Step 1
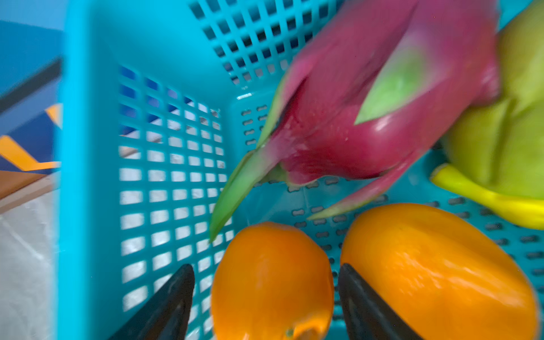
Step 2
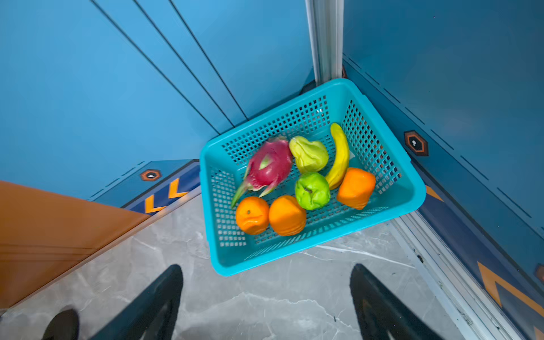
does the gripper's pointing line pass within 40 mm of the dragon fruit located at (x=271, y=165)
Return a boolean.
False
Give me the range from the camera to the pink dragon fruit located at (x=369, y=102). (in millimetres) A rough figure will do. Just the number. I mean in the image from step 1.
75
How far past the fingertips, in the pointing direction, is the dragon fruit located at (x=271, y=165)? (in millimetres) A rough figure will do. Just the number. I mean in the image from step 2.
285
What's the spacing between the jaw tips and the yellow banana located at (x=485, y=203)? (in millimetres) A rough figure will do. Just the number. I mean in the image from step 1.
135
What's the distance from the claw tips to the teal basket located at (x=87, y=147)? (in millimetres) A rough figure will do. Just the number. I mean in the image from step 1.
95
